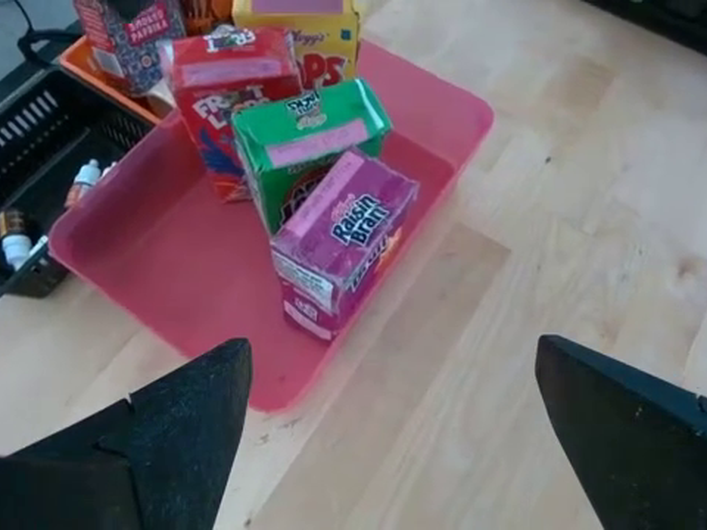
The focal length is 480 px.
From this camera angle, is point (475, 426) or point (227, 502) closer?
point (227, 502)

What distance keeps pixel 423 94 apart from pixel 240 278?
0.636 ft

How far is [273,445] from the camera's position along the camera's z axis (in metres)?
0.303

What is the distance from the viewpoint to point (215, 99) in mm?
272

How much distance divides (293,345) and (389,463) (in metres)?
0.099

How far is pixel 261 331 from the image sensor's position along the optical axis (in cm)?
33.2

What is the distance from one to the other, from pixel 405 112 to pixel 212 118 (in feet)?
0.532

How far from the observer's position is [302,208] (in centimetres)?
23.1

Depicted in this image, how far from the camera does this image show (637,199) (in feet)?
1.252

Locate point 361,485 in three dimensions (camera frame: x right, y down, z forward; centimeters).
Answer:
(0.5, 13.8, 29.5)

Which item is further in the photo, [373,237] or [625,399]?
[373,237]

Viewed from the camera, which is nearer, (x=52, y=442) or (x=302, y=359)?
(x=52, y=442)

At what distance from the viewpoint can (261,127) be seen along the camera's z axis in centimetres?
24.8

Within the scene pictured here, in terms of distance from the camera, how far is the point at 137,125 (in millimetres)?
344

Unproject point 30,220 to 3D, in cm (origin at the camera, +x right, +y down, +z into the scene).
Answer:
(-24.3, -3.4, 35.1)

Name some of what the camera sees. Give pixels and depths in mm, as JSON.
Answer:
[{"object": "yellow carton", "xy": [302, 28], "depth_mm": 290}, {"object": "green packet", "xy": [310, 140], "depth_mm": 249}, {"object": "red carton", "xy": [227, 89], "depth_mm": 267}, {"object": "pink packet", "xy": [346, 237], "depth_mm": 230}]

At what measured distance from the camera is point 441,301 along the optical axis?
34.4cm

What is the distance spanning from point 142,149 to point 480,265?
25.1 cm
